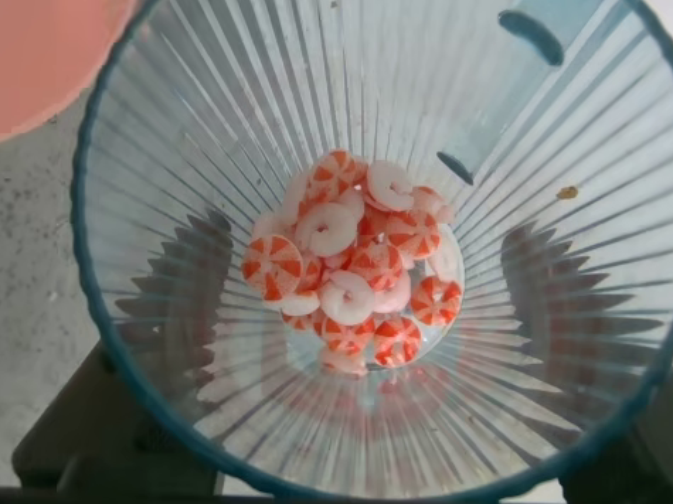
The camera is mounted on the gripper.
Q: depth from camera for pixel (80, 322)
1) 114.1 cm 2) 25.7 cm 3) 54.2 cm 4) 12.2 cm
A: 2) 25.7 cm
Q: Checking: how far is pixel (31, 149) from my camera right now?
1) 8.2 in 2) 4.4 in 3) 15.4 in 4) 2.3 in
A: 1) 8.2 in
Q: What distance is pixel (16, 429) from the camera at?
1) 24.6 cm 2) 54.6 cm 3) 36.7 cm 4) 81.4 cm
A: 1) 24.6 cm
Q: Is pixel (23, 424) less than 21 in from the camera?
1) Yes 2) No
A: 1) Yes
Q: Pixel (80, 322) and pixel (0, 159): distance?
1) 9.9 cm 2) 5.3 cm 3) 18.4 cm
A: 1) 9.9 cm
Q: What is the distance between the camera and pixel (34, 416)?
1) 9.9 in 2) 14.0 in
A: 1) 9.9 in
